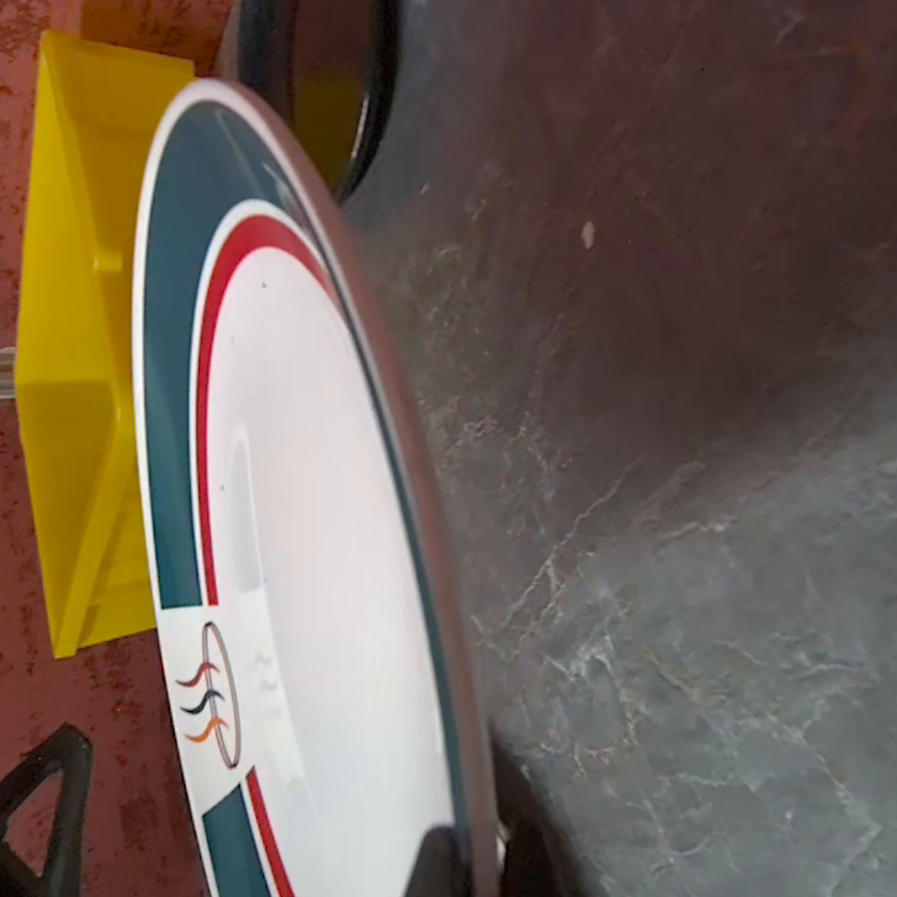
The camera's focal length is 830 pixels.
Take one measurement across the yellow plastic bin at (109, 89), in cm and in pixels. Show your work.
Physical size ≈ 39.5 cm
Opposite edges: (72, 653), (117, 47)
Size in the image = √((117 − 72)² + (653 − 47)²) = 608 px
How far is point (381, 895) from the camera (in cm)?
14.8
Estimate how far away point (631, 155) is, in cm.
23.9
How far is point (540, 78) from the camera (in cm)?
26.9
